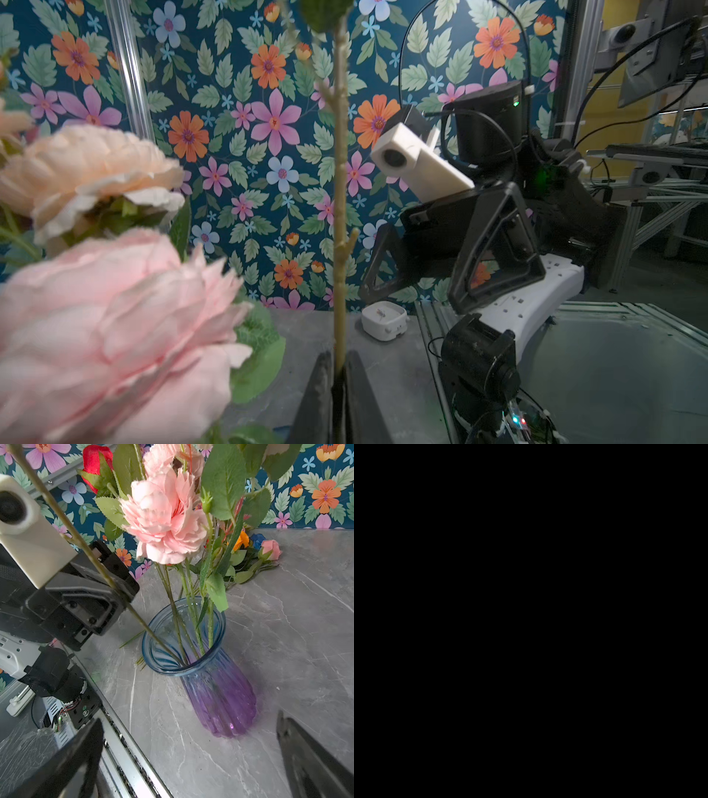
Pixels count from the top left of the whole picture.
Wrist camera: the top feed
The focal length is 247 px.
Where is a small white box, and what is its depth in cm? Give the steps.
Location: (382, 320)
Edge pixels: (360, 320), (406, 320)
Size in the image = 406 - 360 = 46 px
Real size ≈ 10.2 cm
Distance = focal length × real size / size in the image = 247 × 10.2 / 46 = 54.8 cm
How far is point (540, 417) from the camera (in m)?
0.346
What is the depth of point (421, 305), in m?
0.659
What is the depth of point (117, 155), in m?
0.118
